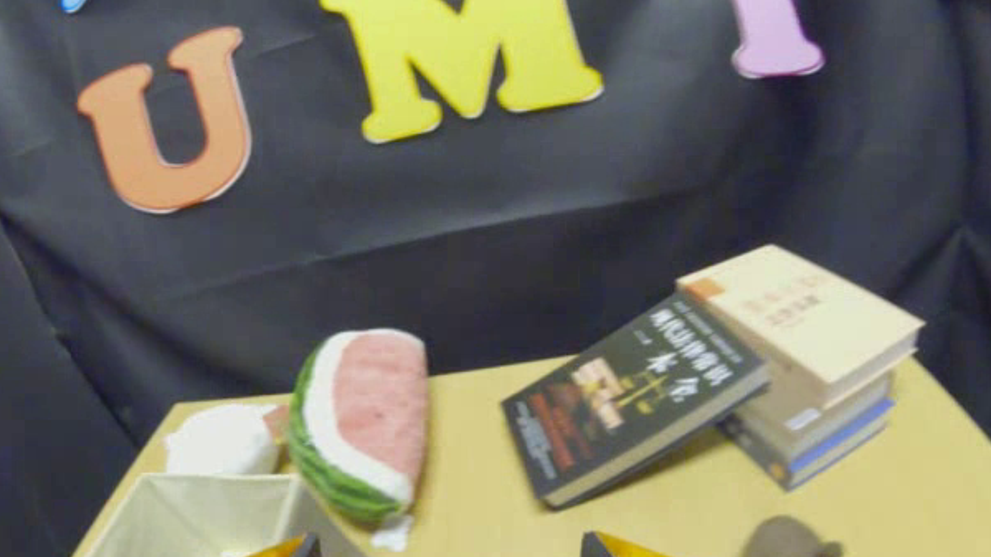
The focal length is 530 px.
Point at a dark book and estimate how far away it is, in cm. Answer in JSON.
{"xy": [664, 377], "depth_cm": 51.1}
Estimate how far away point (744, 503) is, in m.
0.437
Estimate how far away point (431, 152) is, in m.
0.736
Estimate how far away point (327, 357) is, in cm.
60.1
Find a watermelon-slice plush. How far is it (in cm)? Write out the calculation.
Location: (355, 418)
Edge pixels: (289, 428), (426, 428)
Size in pixels = 426 − 289 = 137 px
Physical size ≈ 14.7 cm
Depth = focal length × physical size ÷ size in pixels = 530 × 14.7 ÷ 137 = 56.9 cm
